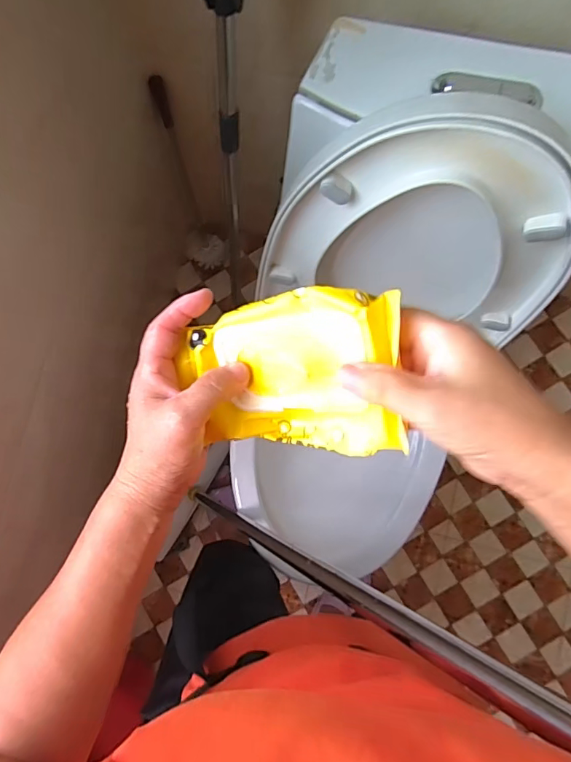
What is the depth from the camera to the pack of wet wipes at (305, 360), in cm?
29.8
